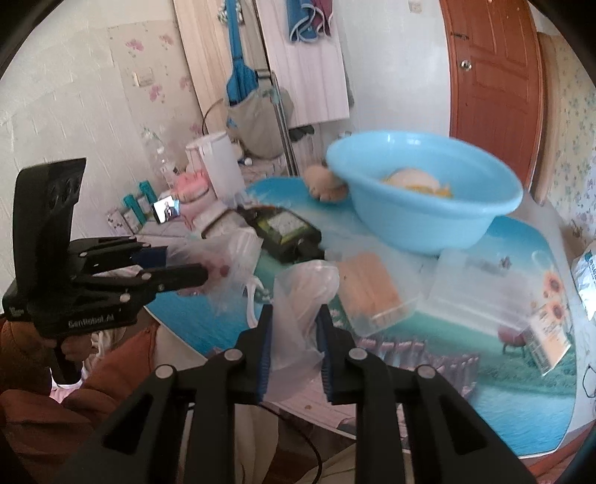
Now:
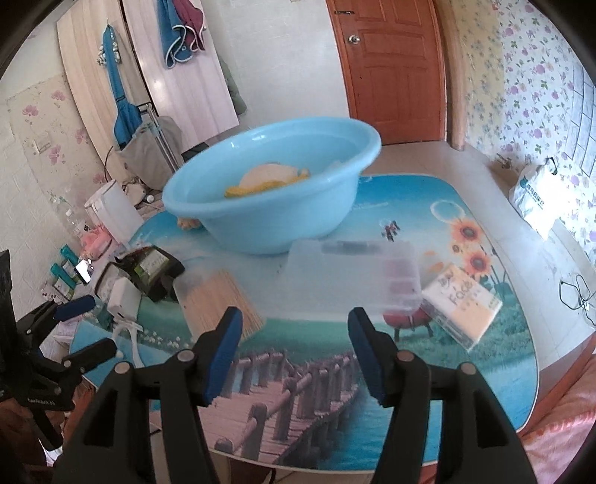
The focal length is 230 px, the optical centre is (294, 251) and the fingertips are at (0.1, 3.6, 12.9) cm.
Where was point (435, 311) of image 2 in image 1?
[532, 337]
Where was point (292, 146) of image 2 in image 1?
[440, 163]
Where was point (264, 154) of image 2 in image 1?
[415, 159]
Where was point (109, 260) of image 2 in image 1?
[229, 206]
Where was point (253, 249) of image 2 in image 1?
[399, 242]
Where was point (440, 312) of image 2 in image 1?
[535, 338]
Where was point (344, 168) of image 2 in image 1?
[497, 205]
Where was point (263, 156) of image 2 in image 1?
[414, 160]
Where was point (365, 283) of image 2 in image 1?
[493, 301]
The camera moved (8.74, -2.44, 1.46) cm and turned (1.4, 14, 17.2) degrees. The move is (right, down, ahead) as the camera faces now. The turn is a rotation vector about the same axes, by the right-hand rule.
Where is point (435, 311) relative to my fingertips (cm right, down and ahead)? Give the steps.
Same point in image 1: (532, 337)
Lens distortion: too large to triangulate
Estimated depth ≈ 13.3 cm
Right of the camera ≈ 9.7 cm
Down from the camera ≈ 4.1 cm
Offset = (right, down, depth) - fingertips = (9.7, 4.1, 13.3) - (0.1, 3.6, 12.9) = (9.6, 0.5, 0.4) cm
Is that point where the fingertips would close? no
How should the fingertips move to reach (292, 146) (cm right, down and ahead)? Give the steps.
Same point in image 1: (440, 163)
Lens distortion: too large to triangulate
Estimated depth ≈ 29.5 cm
Right of the camera ≈ -0.3 cm
Down from the camera ≈ -14.6 cm
Offset = (right, down, depth) - fingertips = (-0.3, -14.6, 29.5) - (0.1, 3.6, 12.9) = (-0.4, -18.2, 16.6) cm
Is that point where the fingertips would close? no
